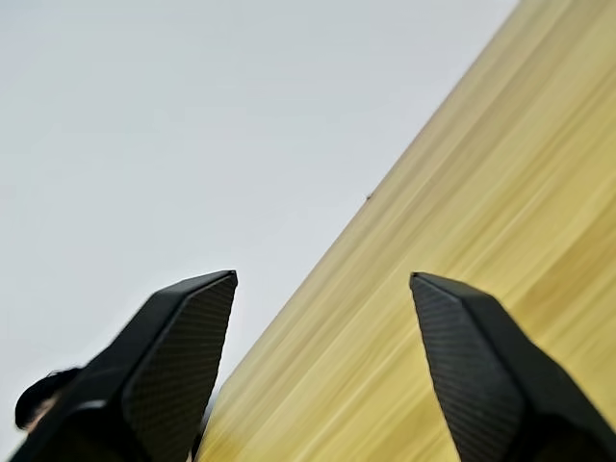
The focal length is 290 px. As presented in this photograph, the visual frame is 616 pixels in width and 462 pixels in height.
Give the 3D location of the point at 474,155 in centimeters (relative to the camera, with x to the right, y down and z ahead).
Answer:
(23.2, -13.6, 42.0)

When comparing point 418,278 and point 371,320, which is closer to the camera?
point 418,278

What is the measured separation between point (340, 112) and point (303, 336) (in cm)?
48.1

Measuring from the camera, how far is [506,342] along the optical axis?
58 millimetres

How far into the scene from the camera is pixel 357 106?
64.1 centimetres

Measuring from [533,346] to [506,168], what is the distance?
353 mm

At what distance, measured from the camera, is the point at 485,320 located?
63mm

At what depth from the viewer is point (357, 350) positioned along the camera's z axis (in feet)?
1.205

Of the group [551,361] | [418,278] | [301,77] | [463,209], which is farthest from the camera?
[301,77]

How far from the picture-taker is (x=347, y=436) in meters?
0.290

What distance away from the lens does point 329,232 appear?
731 millimetres

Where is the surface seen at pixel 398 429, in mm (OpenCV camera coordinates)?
(73, 152, 247)

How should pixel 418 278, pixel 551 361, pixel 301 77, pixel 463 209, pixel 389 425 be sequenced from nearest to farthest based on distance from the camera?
1. pixel 551 361
2. pixel 418 278
3. pixel 389 425
4. pixel 463 209
5. pixel 301 77

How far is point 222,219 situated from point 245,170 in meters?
0.129

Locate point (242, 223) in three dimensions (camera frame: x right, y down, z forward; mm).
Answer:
(-170, -64, 699)

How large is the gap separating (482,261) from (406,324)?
101mm

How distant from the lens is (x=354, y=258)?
0.555 m

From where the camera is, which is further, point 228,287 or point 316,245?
point 316,245

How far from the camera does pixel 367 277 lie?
466mm

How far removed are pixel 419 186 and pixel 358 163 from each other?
211mm

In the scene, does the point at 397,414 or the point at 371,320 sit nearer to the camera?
the point at 397,414

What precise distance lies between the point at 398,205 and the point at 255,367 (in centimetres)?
46.6

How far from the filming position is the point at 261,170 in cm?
66.5
